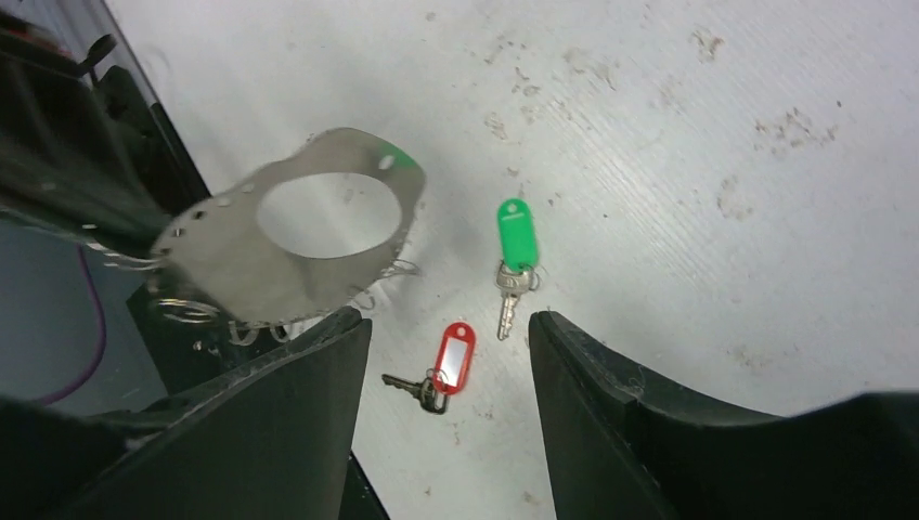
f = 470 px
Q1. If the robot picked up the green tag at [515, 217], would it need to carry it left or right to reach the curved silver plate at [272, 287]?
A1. left

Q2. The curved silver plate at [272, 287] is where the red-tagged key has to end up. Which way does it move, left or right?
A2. left

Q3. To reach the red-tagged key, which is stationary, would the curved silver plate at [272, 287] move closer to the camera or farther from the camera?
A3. farther

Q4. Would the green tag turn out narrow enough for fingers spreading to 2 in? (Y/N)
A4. Y

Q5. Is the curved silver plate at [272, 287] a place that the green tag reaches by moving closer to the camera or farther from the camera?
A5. closer

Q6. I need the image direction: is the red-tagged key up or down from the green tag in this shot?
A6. down

